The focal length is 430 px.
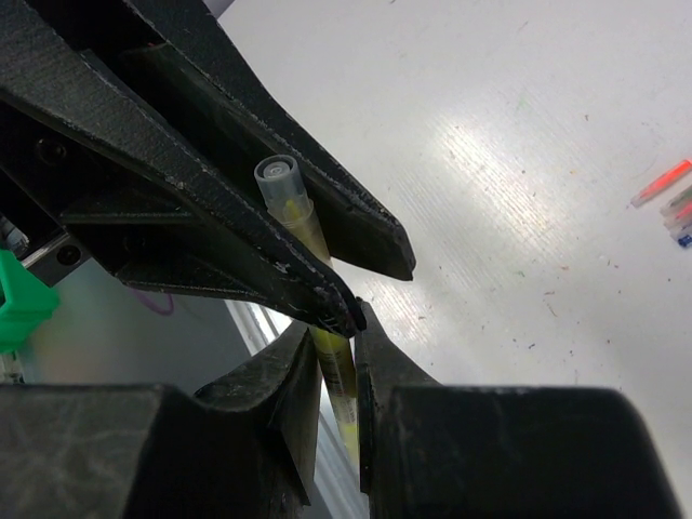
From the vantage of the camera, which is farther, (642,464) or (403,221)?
(403,221)

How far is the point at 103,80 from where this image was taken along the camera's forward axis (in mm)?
79

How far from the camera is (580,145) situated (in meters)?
0.405

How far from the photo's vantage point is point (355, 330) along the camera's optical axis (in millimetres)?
103

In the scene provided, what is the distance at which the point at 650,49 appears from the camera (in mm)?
392

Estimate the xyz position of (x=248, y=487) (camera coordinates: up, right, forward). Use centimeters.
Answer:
(-2.7, -1.2, 4.9)

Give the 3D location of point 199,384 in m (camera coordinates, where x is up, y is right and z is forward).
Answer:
(-0.165, -0.202, 0.549)

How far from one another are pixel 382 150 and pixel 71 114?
0.437 meters

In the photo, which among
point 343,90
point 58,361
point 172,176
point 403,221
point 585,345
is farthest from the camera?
point 58,361

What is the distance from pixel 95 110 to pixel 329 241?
5.2cm

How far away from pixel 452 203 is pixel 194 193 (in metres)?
0.395

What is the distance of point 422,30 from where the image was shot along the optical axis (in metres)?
0.497

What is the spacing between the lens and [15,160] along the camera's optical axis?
0.319ft

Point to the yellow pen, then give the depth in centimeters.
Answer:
(307, 230), 8.9 centimeters

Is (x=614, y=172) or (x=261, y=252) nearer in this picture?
(x=261, y=252)

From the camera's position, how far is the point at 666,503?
0.099 feet

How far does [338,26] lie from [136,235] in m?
0.521

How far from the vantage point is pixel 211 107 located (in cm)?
8.8
